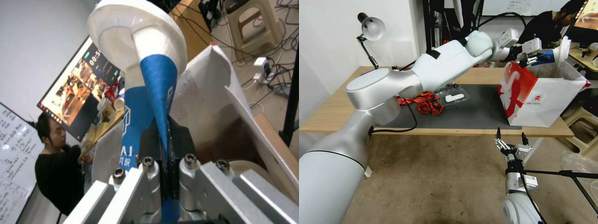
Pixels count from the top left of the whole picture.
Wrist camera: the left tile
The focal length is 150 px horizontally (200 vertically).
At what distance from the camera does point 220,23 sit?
2190 millimetres

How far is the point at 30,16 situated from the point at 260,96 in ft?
12.826

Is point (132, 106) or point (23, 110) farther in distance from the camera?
point (23, 110)

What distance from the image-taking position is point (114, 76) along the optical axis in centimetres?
134.4

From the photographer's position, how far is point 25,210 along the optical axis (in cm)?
192.4

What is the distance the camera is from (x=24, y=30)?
271.9 centimetres

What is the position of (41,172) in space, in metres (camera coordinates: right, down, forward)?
(-0.952, 0.382, 1.312)

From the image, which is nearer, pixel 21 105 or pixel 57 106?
pixel 57 106

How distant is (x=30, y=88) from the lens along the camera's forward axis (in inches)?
95.95

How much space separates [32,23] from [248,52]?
367.4 cm

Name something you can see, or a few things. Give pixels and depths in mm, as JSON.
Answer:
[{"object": "squashed cup", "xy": [153, 90], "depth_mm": 126}]

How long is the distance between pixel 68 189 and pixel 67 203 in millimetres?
128

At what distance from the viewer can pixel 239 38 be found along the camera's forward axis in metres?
1.442

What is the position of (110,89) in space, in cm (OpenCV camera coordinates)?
(-31.7, -15.2, 121.3)

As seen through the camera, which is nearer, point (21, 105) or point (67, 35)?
point (21, 105)

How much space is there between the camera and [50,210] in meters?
2.146

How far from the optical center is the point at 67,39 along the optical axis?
349.1 centimetres

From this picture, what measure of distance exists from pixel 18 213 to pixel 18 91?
4.415 feet
